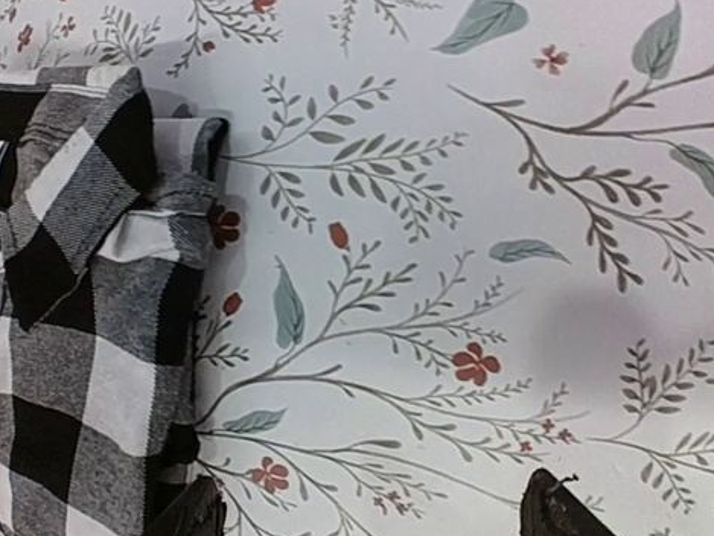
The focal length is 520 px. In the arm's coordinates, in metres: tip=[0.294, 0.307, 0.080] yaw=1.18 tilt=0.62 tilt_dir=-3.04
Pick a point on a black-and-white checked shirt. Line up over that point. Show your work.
Black-and-white checked shirt: pixel (46, 375)
Spot straight below the gripper: (441, 414)
Error right in the image ≈ -0.146 m
Error up in the image ≈ 0.007 m
Image right, in the arm's axes = (cos(yaw), sin(yaw)) = (cos(1.18), sin(1.18)) = (0.381, 0.925)
Image up, in the arm's axes = (-sin(yaw), cos(yaw)) = (-0.925, 0.381)
Move = error right × image right + error up × image up = -0.146 × (0.381, 0.925) + 0.007 × (-0.925, 0.381) = (-0.062, -0.132) m
New position = tip + move = (0.294, 0.307) + (-0.062, -0.132) = (0.232, 0.175) m
Length of the move = √((-0.062)² + (-0.132)²) = 0.146 m
Lined up before moving (within 0.02 m)? 0.146 ≥ 0.02, so no
